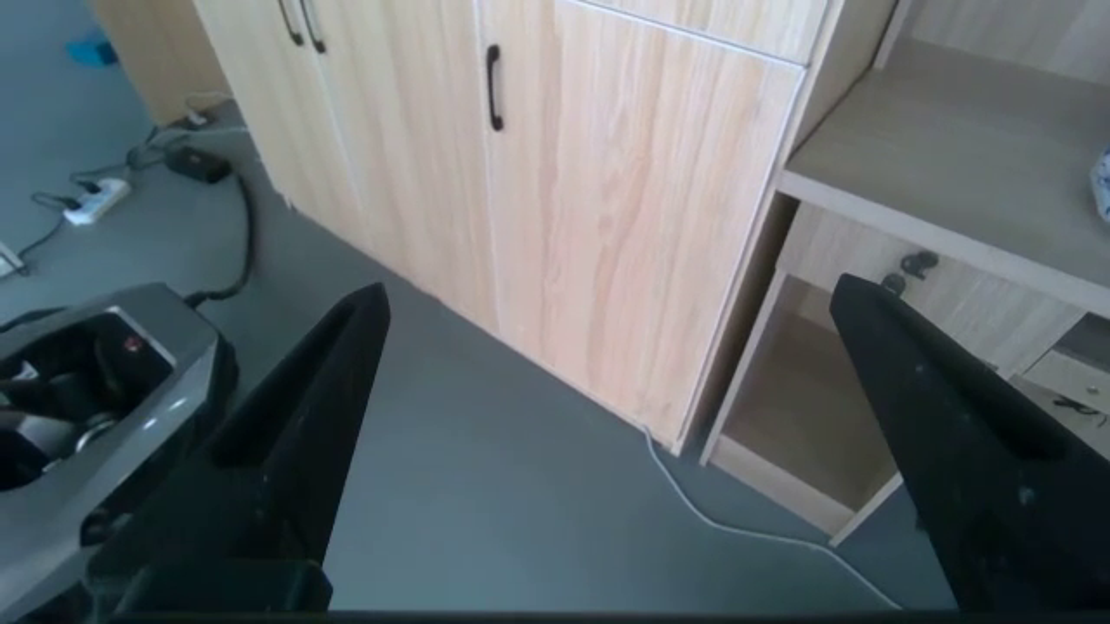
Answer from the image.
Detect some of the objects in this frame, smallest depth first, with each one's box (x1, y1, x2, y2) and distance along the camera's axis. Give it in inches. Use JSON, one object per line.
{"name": "wooden desk", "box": [702, 36, 1110, 544], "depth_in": 24.9}
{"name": "light wood cabinet", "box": [480, 0, 801, 440], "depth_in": 29.6}
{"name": "light wood cabinet", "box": [309, 0, 496, 331], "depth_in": 36.0}
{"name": "light wood cabinet", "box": [194, 0, 366, 246], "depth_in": 46.1}
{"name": "white power strip", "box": [64, 179, 130, 225], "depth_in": 60.0}
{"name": "black power adapter", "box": [165, 146, 232, 184], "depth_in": 62.7}
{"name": "light wood cabinet", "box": [88, 0, 229, 125], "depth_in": 62.8}
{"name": "blue object", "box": [66, 28, 118, 66], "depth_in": 75.8}

